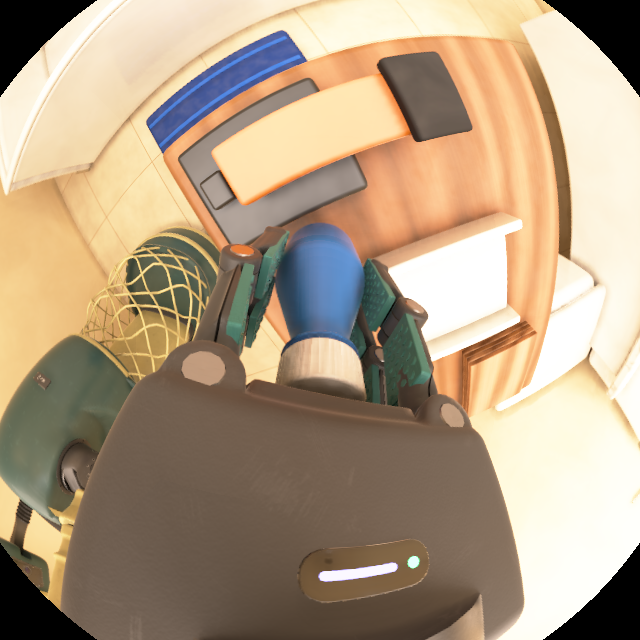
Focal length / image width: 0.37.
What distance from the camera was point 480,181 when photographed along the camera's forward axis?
0.525 ft

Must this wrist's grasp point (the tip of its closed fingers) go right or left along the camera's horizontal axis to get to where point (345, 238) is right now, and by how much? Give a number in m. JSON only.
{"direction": "right", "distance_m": 0.018}

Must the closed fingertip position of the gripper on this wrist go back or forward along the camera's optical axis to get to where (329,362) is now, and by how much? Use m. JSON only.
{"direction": "back", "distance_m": 0.066}

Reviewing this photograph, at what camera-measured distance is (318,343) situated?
69 mm

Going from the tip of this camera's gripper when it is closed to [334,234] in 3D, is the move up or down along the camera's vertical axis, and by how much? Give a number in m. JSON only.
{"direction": "up", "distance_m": 0.036}

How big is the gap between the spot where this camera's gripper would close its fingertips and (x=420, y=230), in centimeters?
13.6

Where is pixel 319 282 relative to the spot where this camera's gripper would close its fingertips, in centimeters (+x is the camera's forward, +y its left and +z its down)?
(-3.2, -0.2, -0.1)

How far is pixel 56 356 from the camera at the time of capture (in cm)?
30.8

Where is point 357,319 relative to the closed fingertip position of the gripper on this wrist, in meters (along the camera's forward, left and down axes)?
(0.003, -0.024, 0.014)

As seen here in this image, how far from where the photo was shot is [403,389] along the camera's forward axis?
66 mm

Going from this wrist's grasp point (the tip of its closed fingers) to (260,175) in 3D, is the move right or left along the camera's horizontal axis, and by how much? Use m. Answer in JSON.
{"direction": "left", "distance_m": 0.031}

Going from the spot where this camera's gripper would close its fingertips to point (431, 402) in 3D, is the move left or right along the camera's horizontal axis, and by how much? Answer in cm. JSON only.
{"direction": "right", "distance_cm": 3.0}

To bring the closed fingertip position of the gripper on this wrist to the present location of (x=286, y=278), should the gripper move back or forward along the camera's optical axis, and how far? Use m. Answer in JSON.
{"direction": "back", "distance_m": 0.019}

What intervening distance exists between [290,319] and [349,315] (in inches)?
0.94

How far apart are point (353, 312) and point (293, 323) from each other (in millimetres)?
27

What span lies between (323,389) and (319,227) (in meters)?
0.111

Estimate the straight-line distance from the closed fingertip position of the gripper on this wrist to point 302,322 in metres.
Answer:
0.045

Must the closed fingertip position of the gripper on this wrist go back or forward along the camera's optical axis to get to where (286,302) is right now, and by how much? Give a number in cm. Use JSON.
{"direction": "back", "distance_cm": 2.7}

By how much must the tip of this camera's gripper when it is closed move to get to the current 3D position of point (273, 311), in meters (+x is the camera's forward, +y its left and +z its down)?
(0.119, 0.047, 0.005)

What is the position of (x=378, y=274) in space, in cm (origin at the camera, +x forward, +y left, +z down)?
(11.4, -2.9, -2.3)
